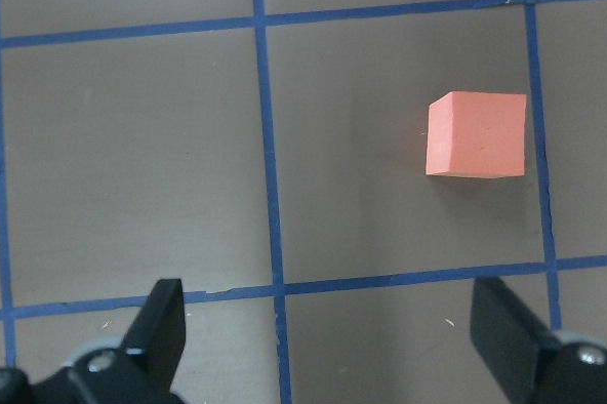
Is the gripper currently to the right of the orange block, so that it must move left? Format: JSON
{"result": false}
Would the gripper still be short of the orange block after advancing 0.15 m in the direction it points? Format: JSON
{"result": true}
The orange block - up or down from the gripper axis in the wrist image? Format: JSON
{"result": "up"}
